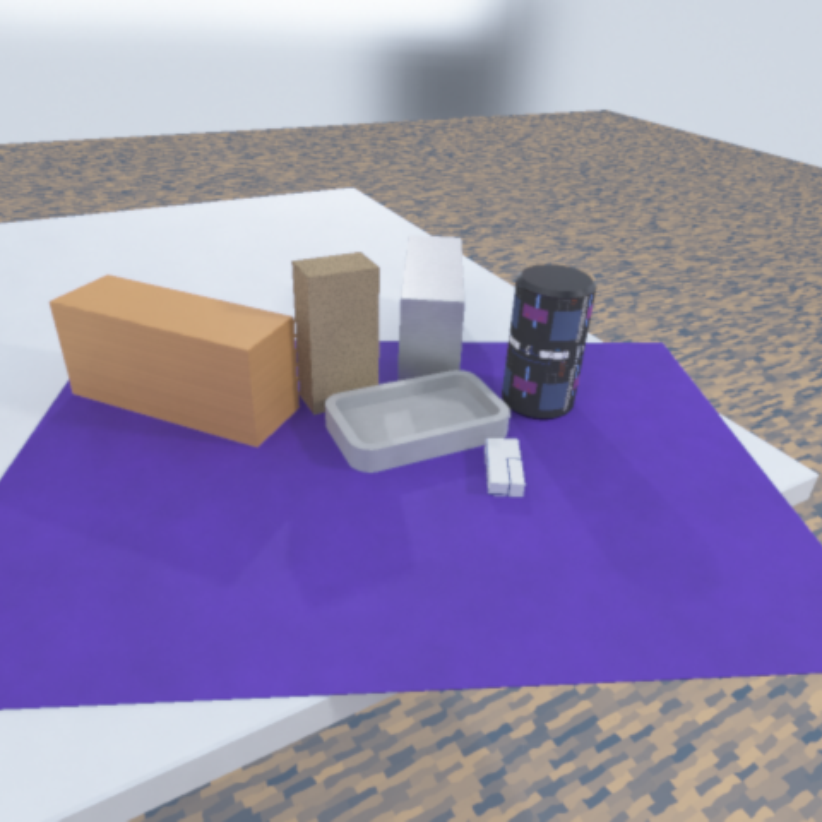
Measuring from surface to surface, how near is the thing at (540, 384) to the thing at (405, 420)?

Approx. 1.6 centimeters

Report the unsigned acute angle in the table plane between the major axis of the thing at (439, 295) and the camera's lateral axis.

Approx. 88°

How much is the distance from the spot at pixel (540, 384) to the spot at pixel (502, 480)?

Approx. 11.1 centimeters

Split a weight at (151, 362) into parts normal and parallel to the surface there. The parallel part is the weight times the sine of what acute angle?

Approx. 90°

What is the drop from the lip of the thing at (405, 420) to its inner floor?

Approx. 1.3 centimeters

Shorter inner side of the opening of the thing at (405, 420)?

Approx. 7.2 centimeters

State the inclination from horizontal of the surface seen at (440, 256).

Approx. 0°

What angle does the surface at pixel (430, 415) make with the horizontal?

Approx. 0°

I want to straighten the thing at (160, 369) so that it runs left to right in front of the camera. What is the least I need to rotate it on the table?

Approx. 23°

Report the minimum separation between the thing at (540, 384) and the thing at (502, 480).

Approx. 5.0 centimeters

